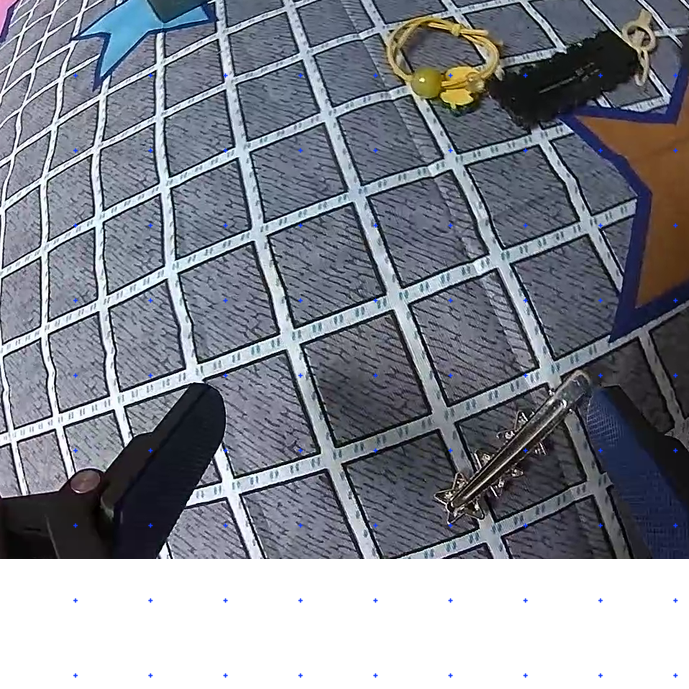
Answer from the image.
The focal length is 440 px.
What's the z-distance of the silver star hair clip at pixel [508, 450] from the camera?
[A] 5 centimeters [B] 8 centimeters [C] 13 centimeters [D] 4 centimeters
C

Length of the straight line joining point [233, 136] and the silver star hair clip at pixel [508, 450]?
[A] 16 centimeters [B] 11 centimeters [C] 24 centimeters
A

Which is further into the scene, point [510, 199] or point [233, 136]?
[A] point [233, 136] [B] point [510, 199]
A

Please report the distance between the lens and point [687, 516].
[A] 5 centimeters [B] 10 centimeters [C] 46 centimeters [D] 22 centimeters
A

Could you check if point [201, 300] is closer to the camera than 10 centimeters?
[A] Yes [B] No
B

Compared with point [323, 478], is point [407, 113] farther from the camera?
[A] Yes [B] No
A

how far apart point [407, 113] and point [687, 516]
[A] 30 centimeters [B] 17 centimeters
B

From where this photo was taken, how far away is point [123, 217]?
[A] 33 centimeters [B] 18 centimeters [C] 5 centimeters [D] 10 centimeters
B

